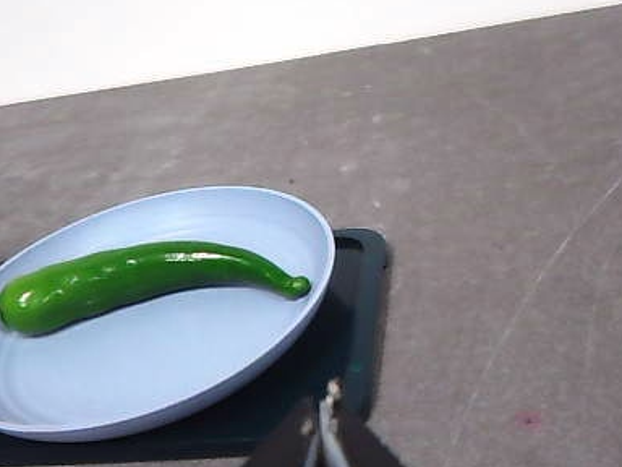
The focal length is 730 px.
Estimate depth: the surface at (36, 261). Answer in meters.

0.421 meters

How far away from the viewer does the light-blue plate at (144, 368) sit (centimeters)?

34.9 centimeters

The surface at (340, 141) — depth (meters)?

0.557 meters

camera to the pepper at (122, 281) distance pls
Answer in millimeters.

387 millimeters

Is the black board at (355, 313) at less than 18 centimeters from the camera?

no

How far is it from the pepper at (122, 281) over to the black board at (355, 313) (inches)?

5.0 inches

